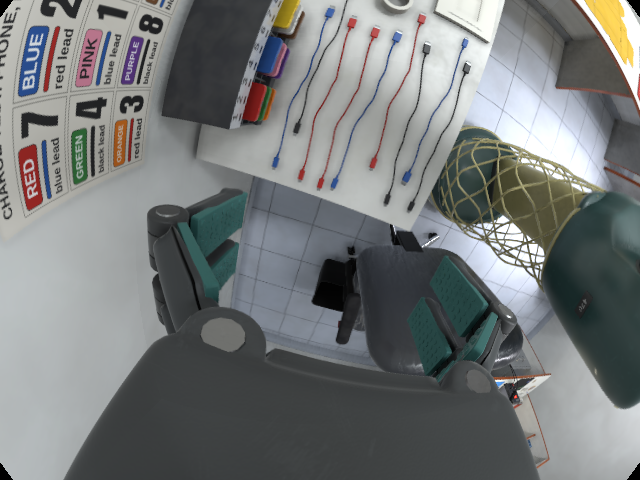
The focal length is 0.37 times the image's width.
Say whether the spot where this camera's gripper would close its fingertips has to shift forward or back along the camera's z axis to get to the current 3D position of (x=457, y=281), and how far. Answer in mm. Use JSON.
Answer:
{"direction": "back", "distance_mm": 26}

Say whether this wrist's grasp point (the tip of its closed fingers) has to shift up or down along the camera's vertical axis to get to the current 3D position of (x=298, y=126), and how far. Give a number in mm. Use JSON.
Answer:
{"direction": "up", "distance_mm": 261}

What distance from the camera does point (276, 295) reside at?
5.737 ft

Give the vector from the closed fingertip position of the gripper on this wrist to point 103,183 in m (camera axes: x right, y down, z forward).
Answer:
(-0.354, -0.104, 0.125)

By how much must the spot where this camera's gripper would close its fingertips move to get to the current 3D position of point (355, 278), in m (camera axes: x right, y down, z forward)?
(0.148, 0.157, 0.895)

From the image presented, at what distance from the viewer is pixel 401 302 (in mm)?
571

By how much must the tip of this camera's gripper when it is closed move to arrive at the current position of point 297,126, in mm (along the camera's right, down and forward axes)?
(-59, -261, 342)

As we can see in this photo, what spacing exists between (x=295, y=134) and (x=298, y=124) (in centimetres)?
2.4

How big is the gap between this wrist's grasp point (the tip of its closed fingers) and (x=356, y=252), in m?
1.397

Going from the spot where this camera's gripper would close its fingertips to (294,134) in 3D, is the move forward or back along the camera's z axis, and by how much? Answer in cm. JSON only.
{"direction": "forward", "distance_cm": 35.3}

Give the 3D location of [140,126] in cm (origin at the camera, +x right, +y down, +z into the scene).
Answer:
(-30.9, -19.6, 28.8)

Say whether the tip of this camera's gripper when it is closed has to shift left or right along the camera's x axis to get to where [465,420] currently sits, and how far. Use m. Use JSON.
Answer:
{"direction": "right", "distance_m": 0.017}

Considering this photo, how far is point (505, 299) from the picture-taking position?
64.80 inches

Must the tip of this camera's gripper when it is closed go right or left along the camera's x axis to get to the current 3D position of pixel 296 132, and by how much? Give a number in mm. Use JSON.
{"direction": "left", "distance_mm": 61}

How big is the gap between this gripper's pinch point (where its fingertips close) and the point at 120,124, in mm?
389

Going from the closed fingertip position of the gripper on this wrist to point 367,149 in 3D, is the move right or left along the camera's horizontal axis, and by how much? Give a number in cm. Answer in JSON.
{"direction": "right", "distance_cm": 9.6}

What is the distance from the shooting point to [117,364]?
35.9cm

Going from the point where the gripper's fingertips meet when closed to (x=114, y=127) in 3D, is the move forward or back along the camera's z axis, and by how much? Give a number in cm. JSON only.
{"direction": "forward", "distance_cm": 10.1}
